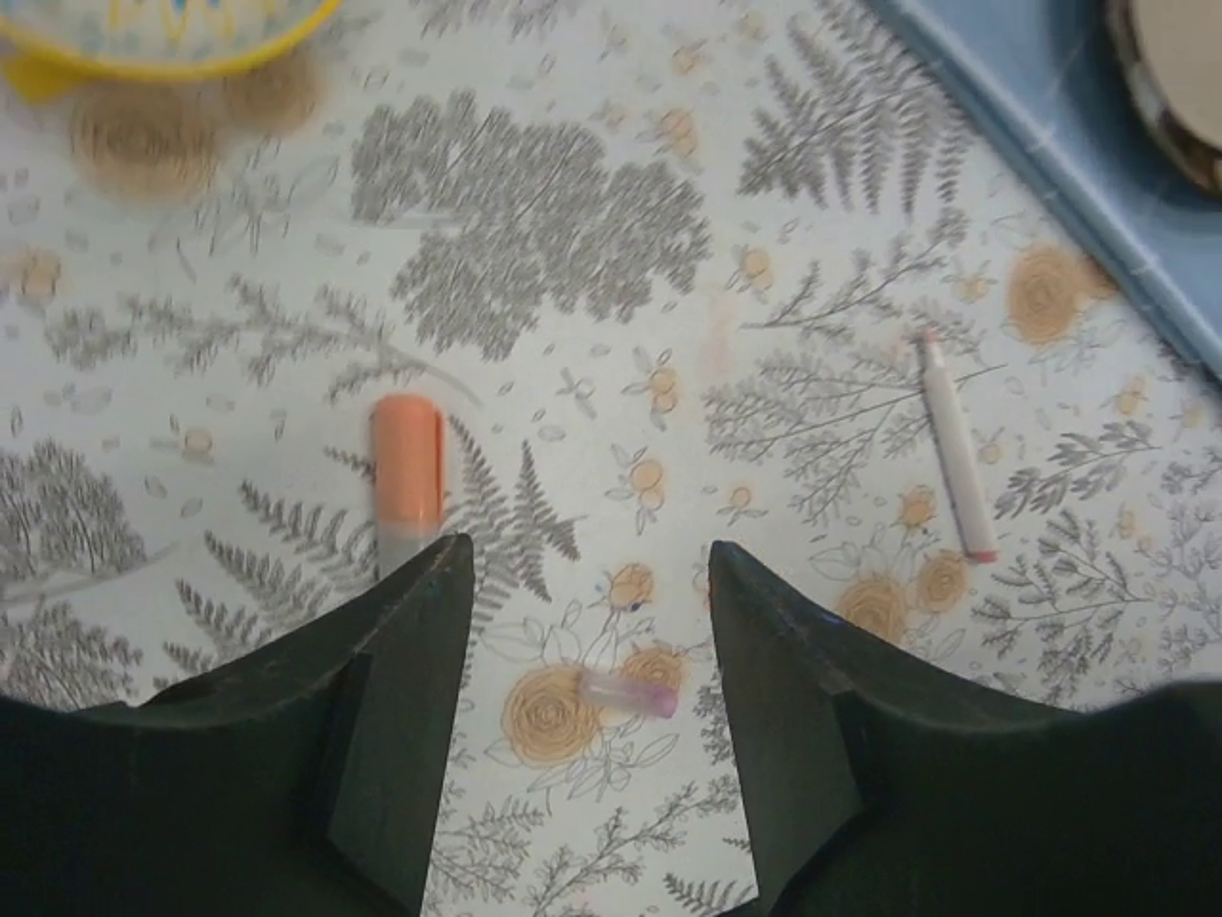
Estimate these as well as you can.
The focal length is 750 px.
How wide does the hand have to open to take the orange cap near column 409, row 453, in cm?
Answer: Probably around 2.2 cm.
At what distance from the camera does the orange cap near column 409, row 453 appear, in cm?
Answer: Roughly 24.1 cm from the viewpoint.
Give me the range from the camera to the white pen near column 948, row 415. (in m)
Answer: The depth is 0.324 m.
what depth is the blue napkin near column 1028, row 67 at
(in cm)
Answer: It's 32.1 cm away.
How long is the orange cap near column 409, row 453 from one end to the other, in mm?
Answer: My estimate is 41 mm.
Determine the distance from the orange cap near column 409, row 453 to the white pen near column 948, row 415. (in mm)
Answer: 229 mm
